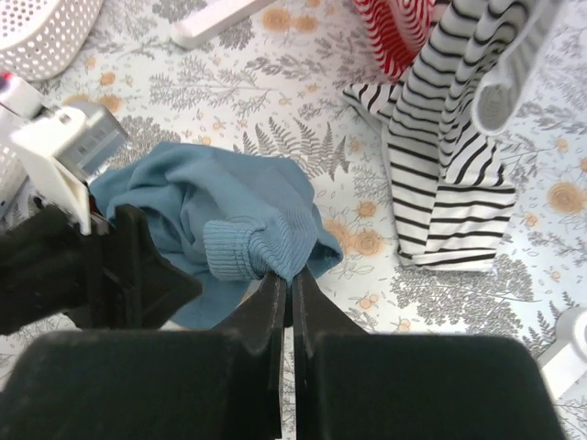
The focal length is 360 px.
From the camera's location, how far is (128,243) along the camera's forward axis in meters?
0.226

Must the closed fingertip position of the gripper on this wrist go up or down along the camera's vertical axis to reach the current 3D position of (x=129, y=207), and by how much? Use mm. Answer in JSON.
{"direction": "up", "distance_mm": 30}

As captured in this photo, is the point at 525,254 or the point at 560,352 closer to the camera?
the point at 560,352

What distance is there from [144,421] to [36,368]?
12 mm

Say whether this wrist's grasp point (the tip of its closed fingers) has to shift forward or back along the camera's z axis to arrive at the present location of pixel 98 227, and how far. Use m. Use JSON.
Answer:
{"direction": "forward", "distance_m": 0.067}

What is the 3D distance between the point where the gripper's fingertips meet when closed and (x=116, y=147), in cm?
14.1

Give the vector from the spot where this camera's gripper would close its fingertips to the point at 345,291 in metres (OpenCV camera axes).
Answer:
(0.058, 0.054, 0.246)

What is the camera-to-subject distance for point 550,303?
1.273 ft

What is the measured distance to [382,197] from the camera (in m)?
0.421

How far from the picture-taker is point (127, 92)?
46.3 cm

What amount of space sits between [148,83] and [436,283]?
17.01 inches

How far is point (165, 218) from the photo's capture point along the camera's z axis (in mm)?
358

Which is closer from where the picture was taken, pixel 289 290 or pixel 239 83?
pixel 289 290

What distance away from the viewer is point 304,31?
0.482 meters

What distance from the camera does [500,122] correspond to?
210 millimetres

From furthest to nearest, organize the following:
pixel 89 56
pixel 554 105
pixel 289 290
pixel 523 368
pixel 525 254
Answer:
pixel 89 56 → pixel 554 105 → pixel 525 254 → pixel 289 290 → pixel 523 368

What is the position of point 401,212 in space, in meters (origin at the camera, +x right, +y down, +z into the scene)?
(0.119, -0.013, 0.400)

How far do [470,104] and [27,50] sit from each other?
462mm

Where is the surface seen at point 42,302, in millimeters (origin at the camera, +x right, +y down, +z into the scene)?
(-148, 47, 211)

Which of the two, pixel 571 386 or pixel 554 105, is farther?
pixel 554 105

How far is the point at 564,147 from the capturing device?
0.434 m

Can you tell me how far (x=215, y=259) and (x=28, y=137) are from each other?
138mm

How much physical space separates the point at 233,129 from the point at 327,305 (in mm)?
387

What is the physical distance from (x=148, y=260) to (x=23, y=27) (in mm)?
337

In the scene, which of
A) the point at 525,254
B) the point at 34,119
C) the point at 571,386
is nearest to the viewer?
the point at 34,119

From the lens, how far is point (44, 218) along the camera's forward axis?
0.208m

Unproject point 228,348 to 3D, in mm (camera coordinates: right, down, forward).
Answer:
(-6, 12, 36)
